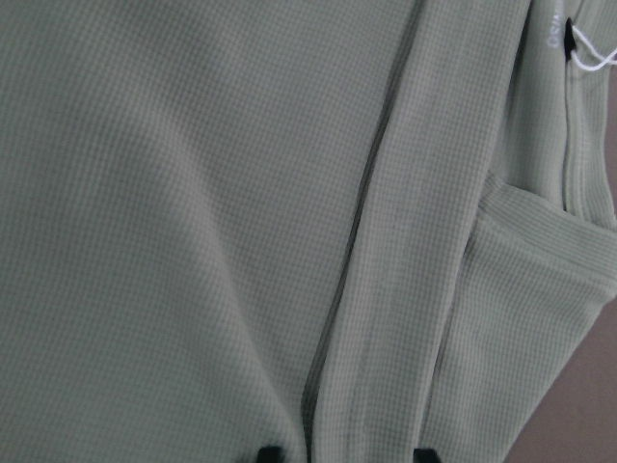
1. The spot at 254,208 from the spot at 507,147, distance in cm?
10.6
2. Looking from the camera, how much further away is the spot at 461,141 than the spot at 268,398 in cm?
2.4
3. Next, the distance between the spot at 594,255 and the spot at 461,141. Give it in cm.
7.2
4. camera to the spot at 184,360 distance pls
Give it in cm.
15.4
